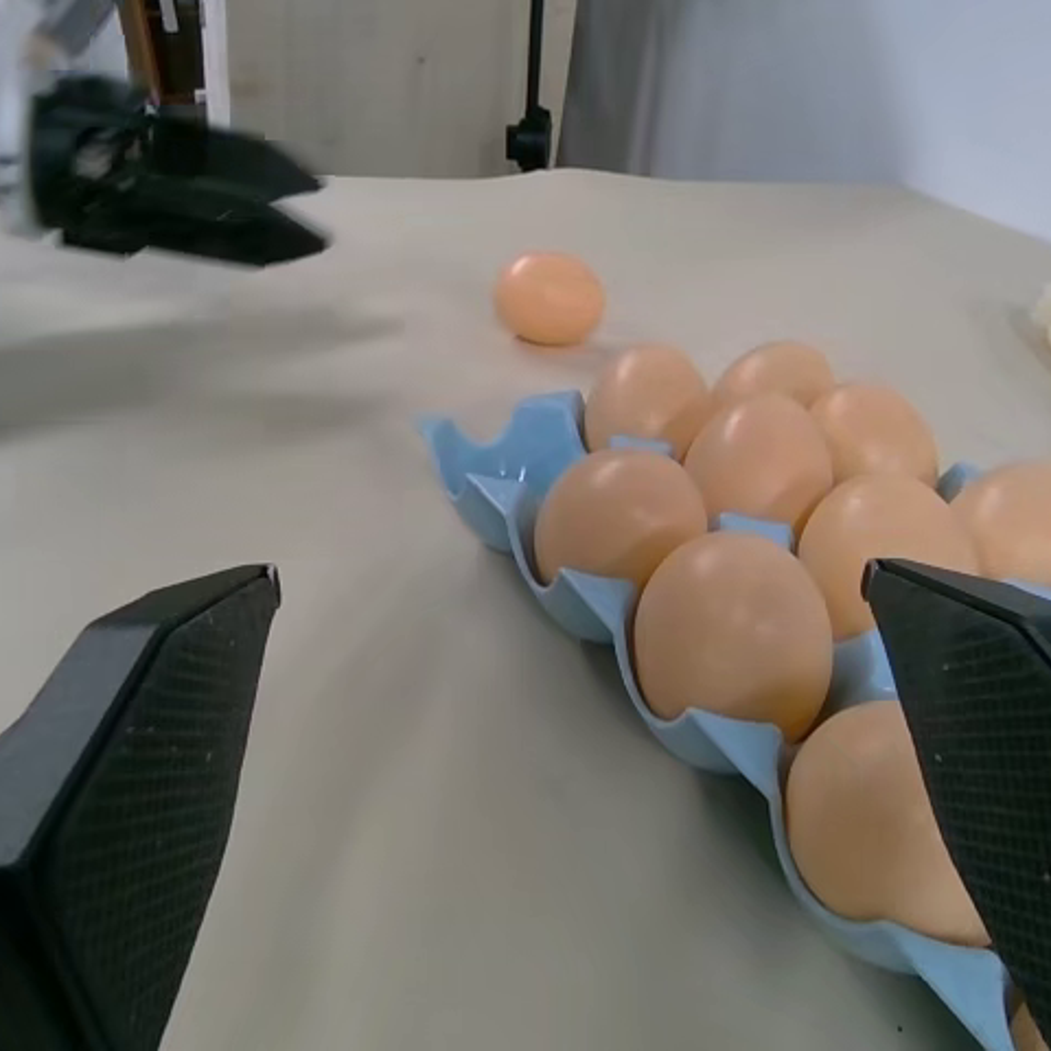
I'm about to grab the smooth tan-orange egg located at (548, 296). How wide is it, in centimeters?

4.9 cm

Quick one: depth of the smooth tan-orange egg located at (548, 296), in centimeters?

38.2 cm

